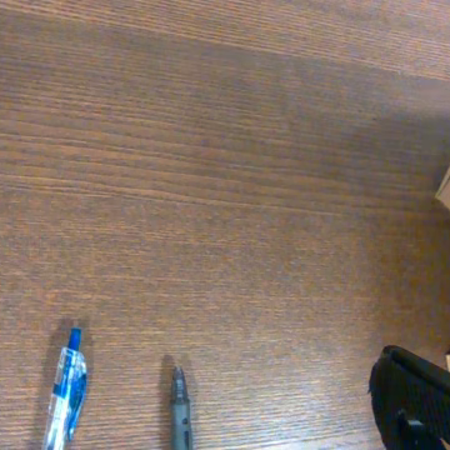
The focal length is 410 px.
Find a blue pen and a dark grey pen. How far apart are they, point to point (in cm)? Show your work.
Blue pen: at (69, 395), depth ≈ 20.3 cm
Dark grey pen: at (179, 398), depth ≈ 21.8 cm
Difference across the image ≈ 5.6 cm
Depth difference = 21.8 - 20.3 = 1.5 cm
Total distance = sqrt(difference across the image^2 + depth difference^2) = sqrt(5.6^2 + 1.5^2) = 5.8 cm
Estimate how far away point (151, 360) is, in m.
0.222
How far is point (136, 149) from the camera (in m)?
0.236
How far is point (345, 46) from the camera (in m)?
0.277
